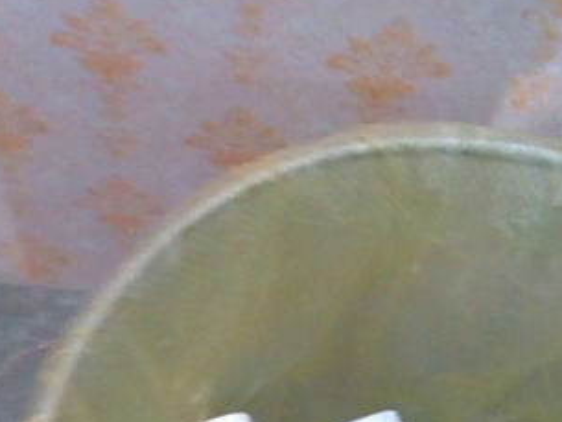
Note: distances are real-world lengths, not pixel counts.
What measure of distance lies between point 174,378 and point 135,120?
0.213 m

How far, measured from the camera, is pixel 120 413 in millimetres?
205

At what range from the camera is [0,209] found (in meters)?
0.472

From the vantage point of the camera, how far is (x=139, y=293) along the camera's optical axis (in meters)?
0.209

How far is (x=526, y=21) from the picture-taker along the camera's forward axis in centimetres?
36.7

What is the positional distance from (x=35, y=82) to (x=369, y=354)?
0.232m

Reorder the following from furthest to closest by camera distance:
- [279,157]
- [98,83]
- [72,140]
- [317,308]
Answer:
1. [72,140]
2. [98,83]
3. [317,308]
4. [279,157]

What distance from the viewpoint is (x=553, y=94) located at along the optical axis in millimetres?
398

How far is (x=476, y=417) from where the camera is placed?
331 millimetres

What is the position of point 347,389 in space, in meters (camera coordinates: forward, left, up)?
(0.345, -0.031, -0.085)

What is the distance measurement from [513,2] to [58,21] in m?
0.219

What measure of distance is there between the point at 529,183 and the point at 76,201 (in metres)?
0.297

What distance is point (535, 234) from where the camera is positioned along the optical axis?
27.5 cm

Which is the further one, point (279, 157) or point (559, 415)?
point (559, 415)

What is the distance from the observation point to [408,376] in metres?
0.331

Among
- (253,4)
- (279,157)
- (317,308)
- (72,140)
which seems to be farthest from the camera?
(72,140)

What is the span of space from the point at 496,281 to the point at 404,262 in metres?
0.036

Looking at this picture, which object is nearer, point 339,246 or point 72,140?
point 339,246

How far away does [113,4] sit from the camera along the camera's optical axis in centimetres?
36.1

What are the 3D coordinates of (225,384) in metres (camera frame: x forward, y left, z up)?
(0.290, 0.023, -0.070)

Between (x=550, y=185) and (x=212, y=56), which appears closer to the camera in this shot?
(x=550, y=185)

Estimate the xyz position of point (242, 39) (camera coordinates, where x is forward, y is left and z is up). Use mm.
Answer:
(375, 21, 85)

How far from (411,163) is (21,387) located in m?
0.338
